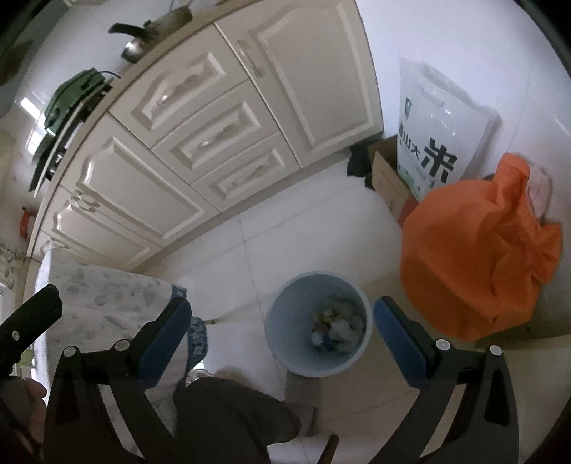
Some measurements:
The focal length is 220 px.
For my depth test, please say which of the spot at pixel <168, 293> and the spot at pixel <358, 204> is the farther object. Use a full sentence.

Of the two, the spot at pixel <168, 293> and the spot at pixel <358, 204>, the farther is the spot at pixel <358, 204>.

Would you say the spot at pixel <354, 215> sits under 60 centimetres away from the camera? Answer yes or no.

No.

Out of the spot at pixel <413, 352> and the spot at pixel <364, 125>, which one is the farther away? Use a full sentence.

Between the spot at pixel <413, 352> and the spot at pixel <364, 125>, the object deeper in the scene is the spot at pixel <364, 125>.

Tell me the distance from the viewpoint to the spot at pixel <408, 331>. Use a full sentence.

From the look of it, the spot at pixel <408, 331> is 7.4 centimetres from the camera.

How far is the spot at pixel <354, 215> away from the spot at pixel <358, 204>? Use a full sentence.

The real-world distance between the spot at pixel <354, 215> and the spot at pixel <358, 204> is approximately 5.1 centimetres.

Is the spot at pixel <262, 323> less than 110 centimetres from the camera? Answer yes or no.

Yes.

